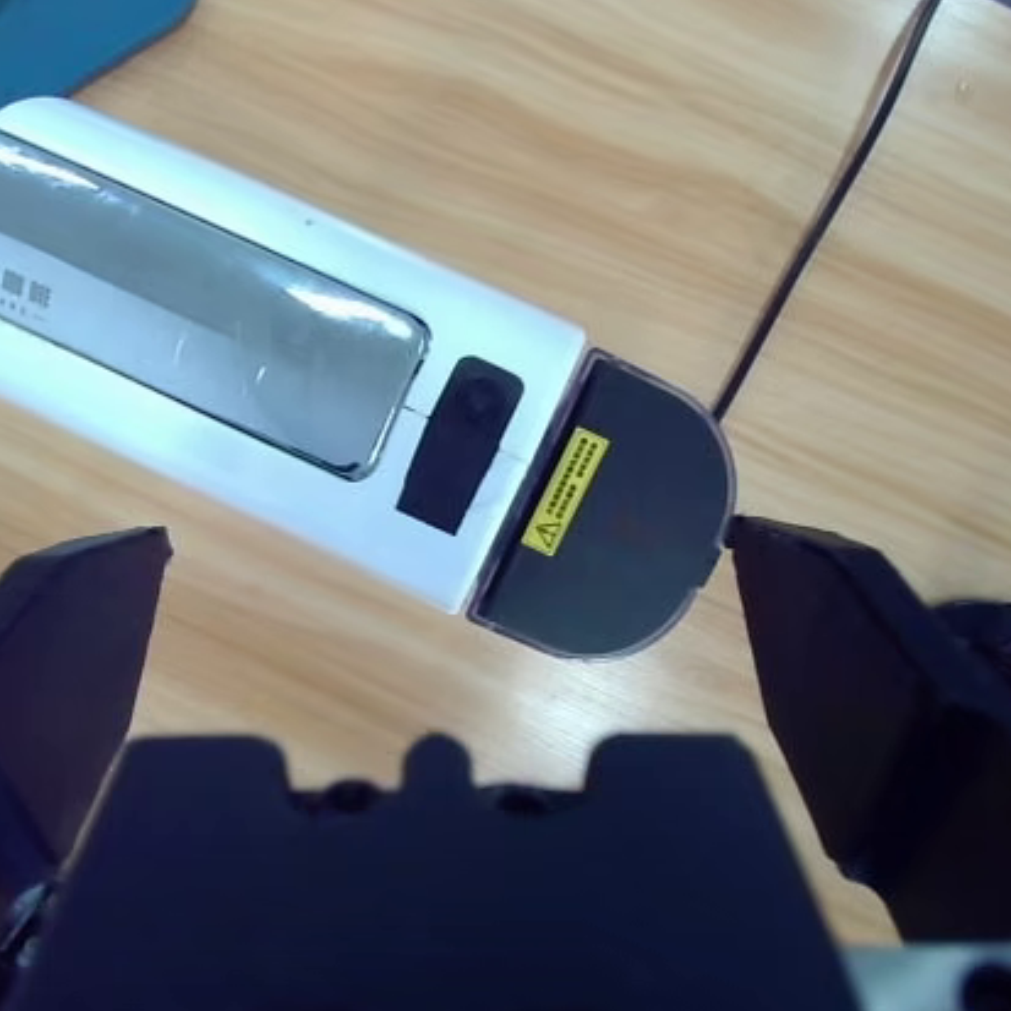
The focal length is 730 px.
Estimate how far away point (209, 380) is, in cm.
20.8
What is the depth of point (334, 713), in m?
0.434
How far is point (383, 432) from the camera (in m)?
0.204
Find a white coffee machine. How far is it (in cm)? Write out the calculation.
Position in the image: (233, 353)
Opposite edges: (227, 499), (359, 229)
Span in the image = √((359 − 227)² + (499 − 229)²) = 301 px
Actual span ≈ 9.3 cm
Distance = focal length × actual span / span in the image = 730 × 9.3 / 301 = 22.6 cm
